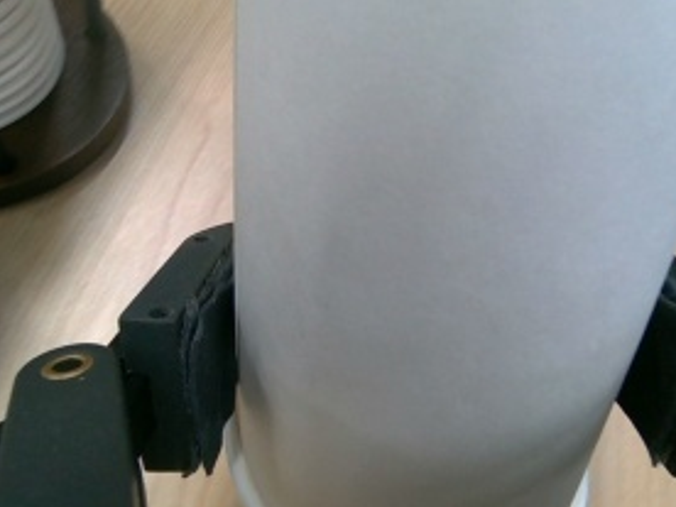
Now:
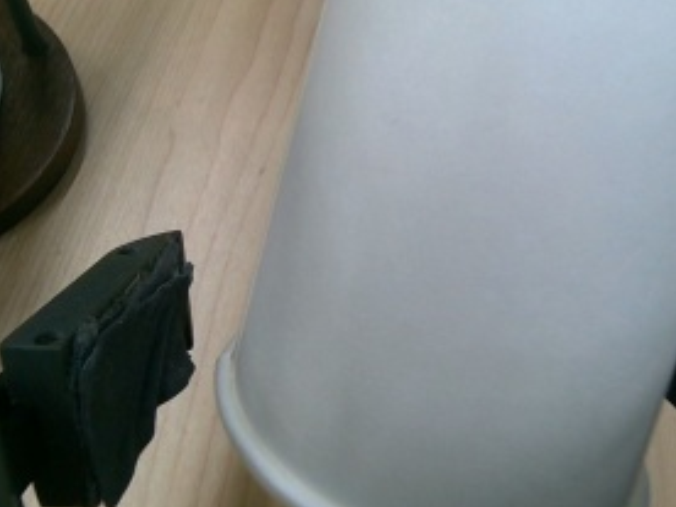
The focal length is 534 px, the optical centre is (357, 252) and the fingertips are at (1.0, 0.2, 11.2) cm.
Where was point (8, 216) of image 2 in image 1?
[53, 177]
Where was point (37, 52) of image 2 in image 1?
[98, 38]
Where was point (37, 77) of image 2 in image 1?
[95, 59]
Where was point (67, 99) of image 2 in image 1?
[119, 82]
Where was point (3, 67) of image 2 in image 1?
[67, 46]
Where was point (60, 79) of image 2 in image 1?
[114, 64]
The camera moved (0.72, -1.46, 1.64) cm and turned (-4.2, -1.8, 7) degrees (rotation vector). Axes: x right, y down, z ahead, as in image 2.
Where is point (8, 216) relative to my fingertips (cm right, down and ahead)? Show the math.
Match in image 1: (53, 177)
Lens distortion: small
With the camera's turn undone = (53, 177) rotated by (4.2, 1.8, -7) degrees = (63, 175)
Shift in x = 63 - 8 = 55 px
Pixels from centre = 63 - 357 = -294 px
Depth = (focal length * move right - pixels from centre * move ahead) / shift = (534 * 0.72 - (-294) * 1.64) / 55 = (384.48 - (-482.16)) / 55 = 866.64 / 55 = 15.8 cm
Right of the camera = (x - centre x) * depth / focal length = (8 - 357) * 15.8 / 534 = -10.3 cm
Down from the camera = (y - centre y) * depth / focal length = (216 - 252) * 15.8 / 534 = -1.1 cm
From the fingertips = (right, down, depth) - fingertips = (-10.3, -1.1, 15.8) - (1.0, 0.2, 11.2) = (-11.3, -1.3, 4.6) cm
Between the fingers? no
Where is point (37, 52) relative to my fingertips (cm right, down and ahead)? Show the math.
Match in image 1: (98, 38)
Lens distortion: small
With the camera's turn undone = (98, 38) rotated by (4.2, 1.8, -7) degrees = (84, 28)
Shift in x = 84 - 37 = 47 px
Pixels from centre = 84 - 357 = -273 px
Depth = (focal length * move right - pixels from centre * move ahead) / shift = (534 * 0.72 - (-273) * 1.64) / 47 = (384.48 - (-447.72)) / 47 = 832.2 / 47 = 17.7 cm
Right of the camera = (x - centre x) * depth / focal length = (37 - 357) * 17.7 / 534 = -10.6 cm
Down from the camera = (y - centre y) * depth / focal length = (52 - 252) * 17.7 / 534 = -6.6 cm
From the fingertips = (right, down, depth) - fingertips = (-10.6, -6.6, 17.7) - (1.0, 0.2, 11.2) = (-11.6, -6.8, 6.5) cm
Between the fingers? no
